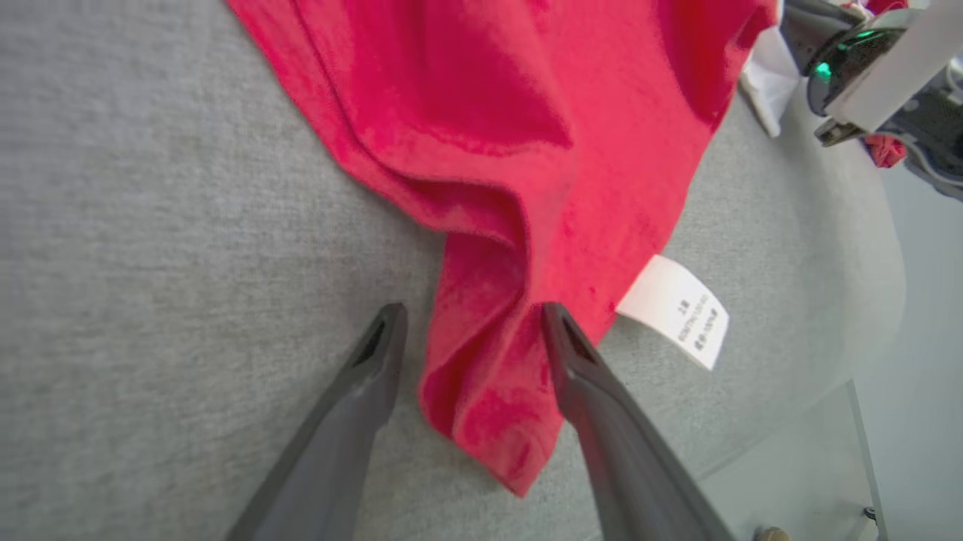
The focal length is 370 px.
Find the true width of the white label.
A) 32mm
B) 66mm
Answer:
A)
